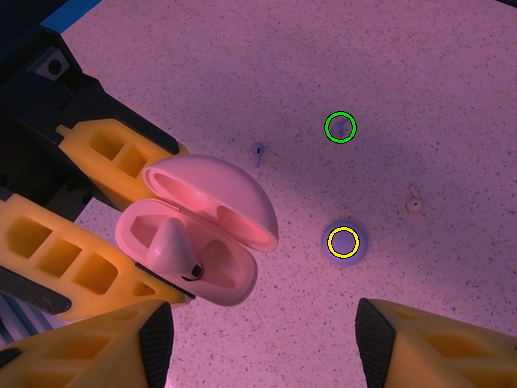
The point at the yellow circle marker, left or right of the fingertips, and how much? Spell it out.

right nine centimetres

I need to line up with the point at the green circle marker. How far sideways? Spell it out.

right ten centimetres

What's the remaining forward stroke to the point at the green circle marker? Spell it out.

thirty-three centimetres

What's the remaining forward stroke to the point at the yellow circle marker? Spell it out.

twenty-one centimetres

